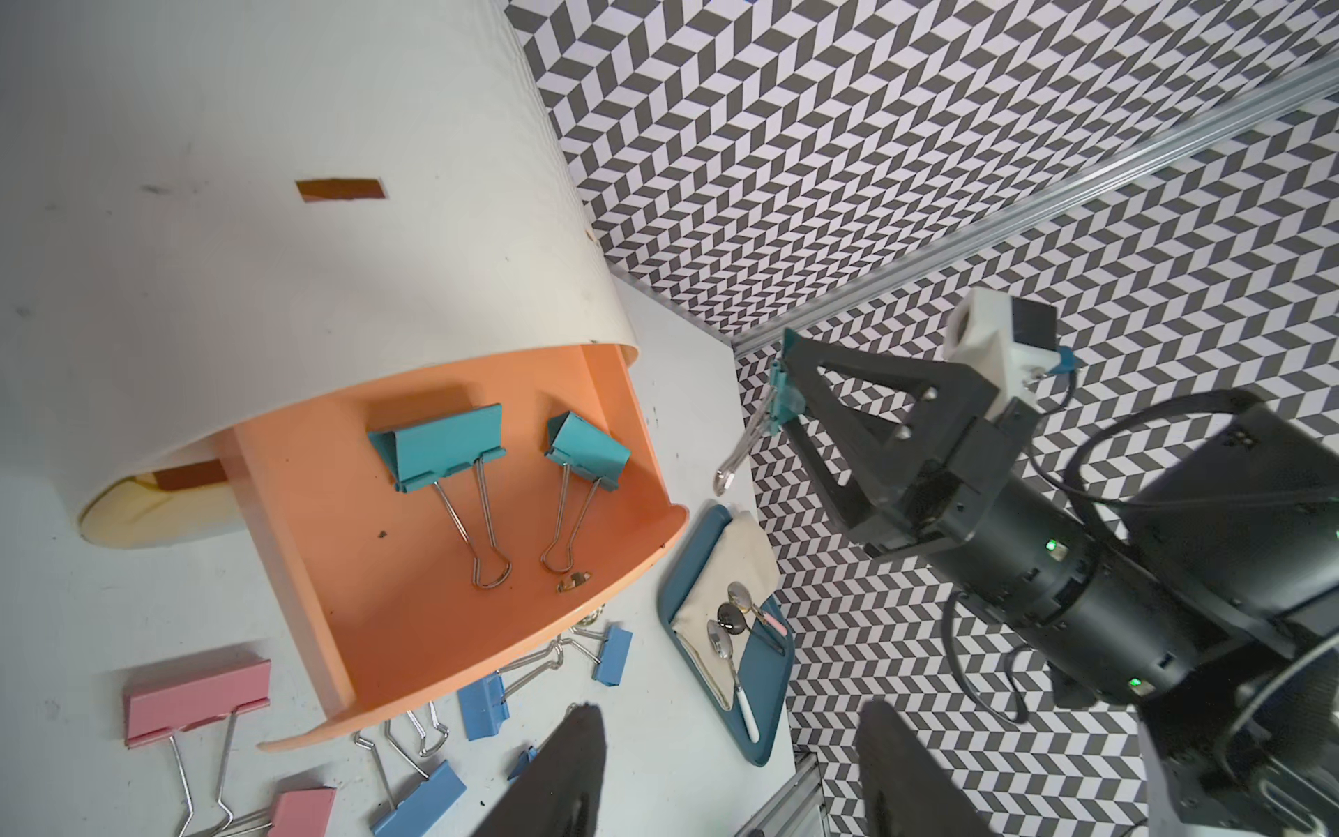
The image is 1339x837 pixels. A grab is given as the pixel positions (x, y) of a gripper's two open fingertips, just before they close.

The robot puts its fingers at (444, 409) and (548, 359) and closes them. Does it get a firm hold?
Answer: No

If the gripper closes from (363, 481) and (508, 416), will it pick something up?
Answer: Yes

